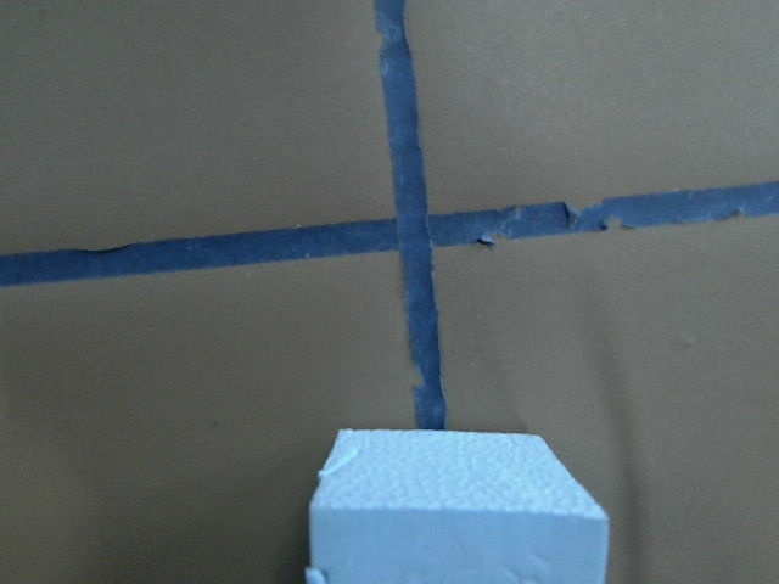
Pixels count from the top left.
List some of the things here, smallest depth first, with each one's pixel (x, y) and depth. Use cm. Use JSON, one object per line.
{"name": "blue tape", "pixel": [750, 201], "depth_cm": 16.9}
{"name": "blue tape", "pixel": [396, 61], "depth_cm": 17.0}

